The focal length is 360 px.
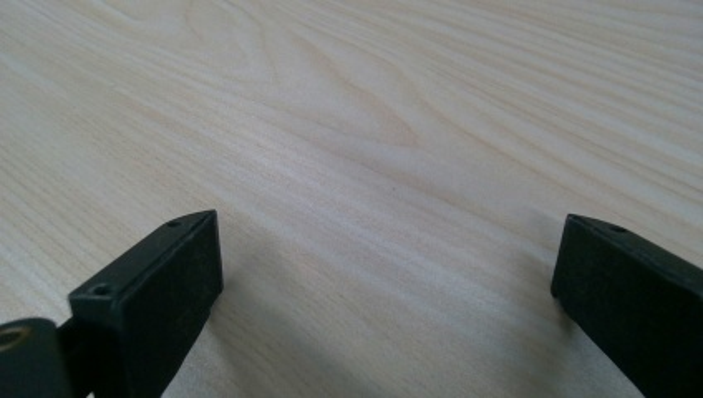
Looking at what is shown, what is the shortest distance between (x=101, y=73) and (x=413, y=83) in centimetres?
11.8

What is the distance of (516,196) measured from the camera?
0.364 feet

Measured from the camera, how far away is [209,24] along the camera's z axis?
148 millimetres

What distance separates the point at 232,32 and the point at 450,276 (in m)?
0.126

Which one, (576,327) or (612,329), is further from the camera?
(576,327)

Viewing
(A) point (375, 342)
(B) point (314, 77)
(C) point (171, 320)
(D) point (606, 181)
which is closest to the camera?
(C) point (171, 320)

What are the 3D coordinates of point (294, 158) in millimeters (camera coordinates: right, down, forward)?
(-18, -14, 118)

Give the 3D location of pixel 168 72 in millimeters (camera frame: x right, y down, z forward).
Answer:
(-69, -49, 136)

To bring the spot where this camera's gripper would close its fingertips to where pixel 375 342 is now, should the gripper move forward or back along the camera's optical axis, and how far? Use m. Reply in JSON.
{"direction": "back", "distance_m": 0.020}

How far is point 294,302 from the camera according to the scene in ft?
0.317

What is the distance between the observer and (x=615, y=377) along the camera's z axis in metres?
0.088

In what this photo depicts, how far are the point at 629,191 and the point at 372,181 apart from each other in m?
0.080

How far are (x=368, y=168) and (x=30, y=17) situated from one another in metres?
0.159

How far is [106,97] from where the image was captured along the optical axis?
0.130 meters

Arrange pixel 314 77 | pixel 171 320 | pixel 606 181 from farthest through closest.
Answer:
1. pixel 314 77
2. pixel 606 181
3. pixel 171 320

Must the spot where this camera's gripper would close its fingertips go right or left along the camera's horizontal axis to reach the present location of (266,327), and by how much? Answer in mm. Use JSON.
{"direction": "left", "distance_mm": 31}

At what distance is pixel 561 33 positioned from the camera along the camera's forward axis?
0.473 ft

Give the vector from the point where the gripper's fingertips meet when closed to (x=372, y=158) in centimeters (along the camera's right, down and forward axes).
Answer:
(-0.2, -2.2, 0.5)

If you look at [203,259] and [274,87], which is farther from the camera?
[274,87]

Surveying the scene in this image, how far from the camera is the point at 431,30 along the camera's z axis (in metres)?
0.145

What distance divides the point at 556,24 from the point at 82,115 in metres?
0.186

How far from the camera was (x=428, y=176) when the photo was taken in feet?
0.375

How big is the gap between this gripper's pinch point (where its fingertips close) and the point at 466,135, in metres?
0.044

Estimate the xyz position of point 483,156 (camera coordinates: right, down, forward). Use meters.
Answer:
(0.044, -0.014, 0.118)

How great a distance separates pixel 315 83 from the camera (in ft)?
0.435

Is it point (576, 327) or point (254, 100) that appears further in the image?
point (254, 100)

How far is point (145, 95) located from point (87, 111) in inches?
0.80
